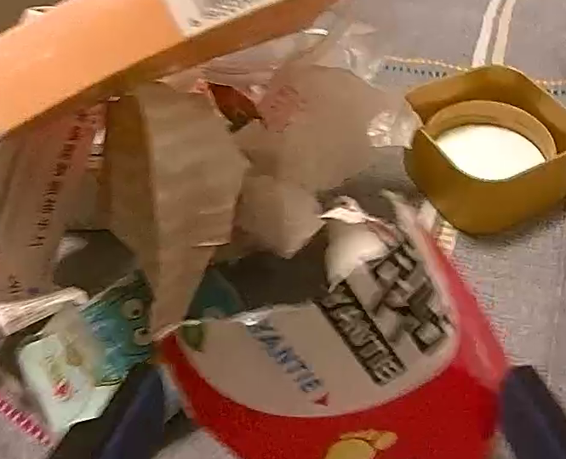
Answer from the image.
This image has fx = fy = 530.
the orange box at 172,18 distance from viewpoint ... 4.2 inches
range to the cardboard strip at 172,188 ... 4.9 inches
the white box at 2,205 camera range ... 6.4 inches
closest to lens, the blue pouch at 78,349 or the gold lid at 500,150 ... the blue pouch
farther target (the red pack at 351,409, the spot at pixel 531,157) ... the spot at pixel 531,157
